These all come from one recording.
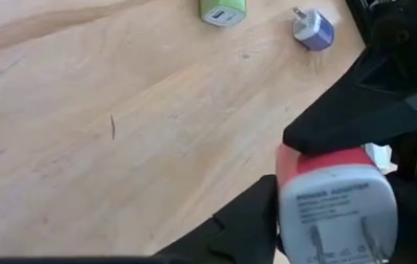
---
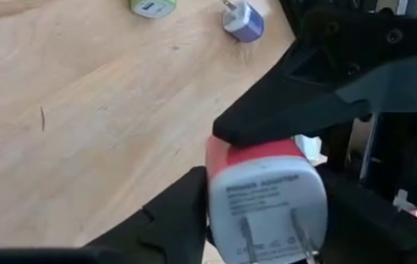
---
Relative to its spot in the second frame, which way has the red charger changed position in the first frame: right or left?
right
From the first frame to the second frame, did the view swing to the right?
yes
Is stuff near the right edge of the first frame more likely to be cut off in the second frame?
no
